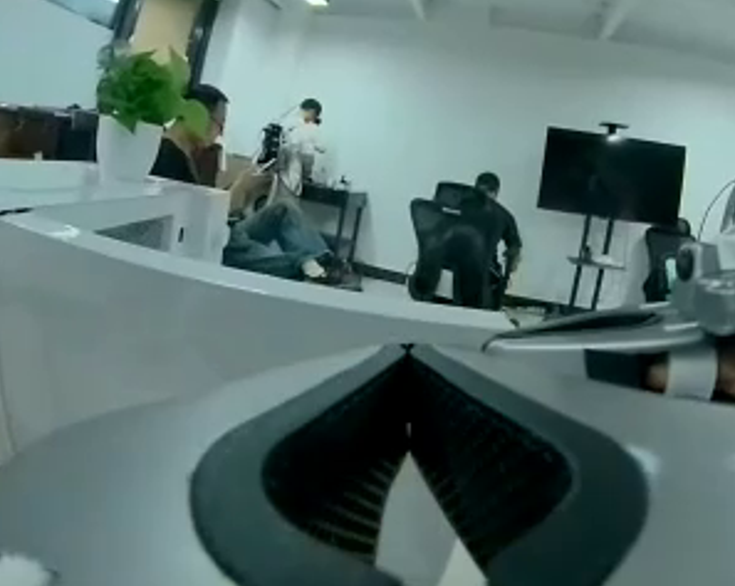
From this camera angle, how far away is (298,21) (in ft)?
10.735

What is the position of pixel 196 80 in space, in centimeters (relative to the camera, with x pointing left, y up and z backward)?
(173.2, 193.6, -312.4)

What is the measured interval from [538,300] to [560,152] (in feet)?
4.580

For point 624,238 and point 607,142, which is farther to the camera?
point 624,238

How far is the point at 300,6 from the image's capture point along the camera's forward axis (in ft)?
10.601

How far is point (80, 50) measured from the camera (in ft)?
6.810

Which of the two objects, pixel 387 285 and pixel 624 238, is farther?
pixel 387 285

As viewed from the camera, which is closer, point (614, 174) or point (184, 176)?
point (184, 176)

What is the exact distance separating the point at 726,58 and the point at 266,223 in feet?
14.540

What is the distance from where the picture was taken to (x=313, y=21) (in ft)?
10.798

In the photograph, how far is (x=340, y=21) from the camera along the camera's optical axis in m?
3.217

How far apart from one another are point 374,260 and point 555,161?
195.0 cm

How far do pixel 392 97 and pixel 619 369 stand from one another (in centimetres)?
367.3

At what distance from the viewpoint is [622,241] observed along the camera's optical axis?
290.9cm

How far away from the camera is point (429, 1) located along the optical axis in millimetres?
2911

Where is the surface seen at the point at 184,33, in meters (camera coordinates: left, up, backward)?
(1.812, 2.264, -2.799)

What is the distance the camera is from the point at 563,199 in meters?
2.746
